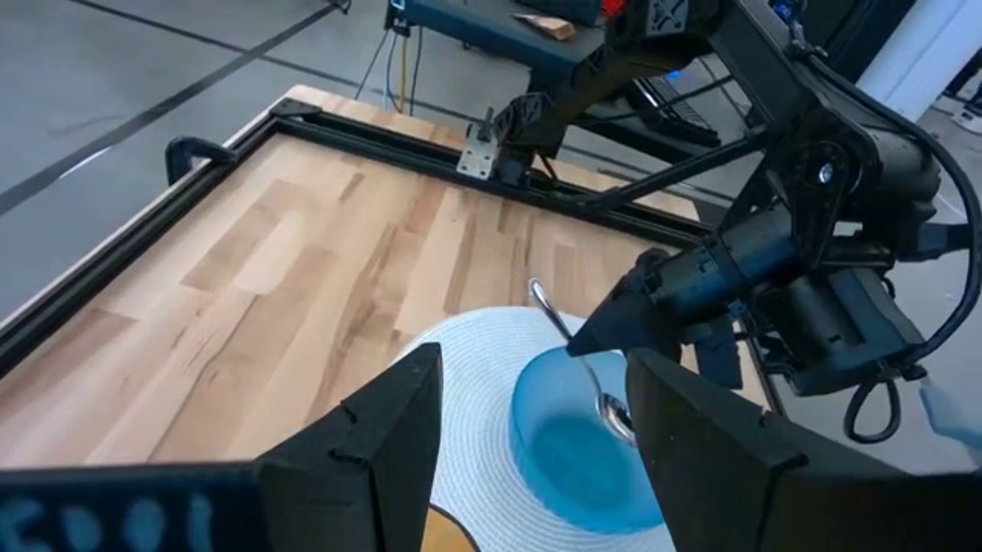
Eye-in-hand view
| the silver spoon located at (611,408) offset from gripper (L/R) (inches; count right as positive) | 3.6 |
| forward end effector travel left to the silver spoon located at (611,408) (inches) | 11.1 |
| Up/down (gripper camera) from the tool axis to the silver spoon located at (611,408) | down |
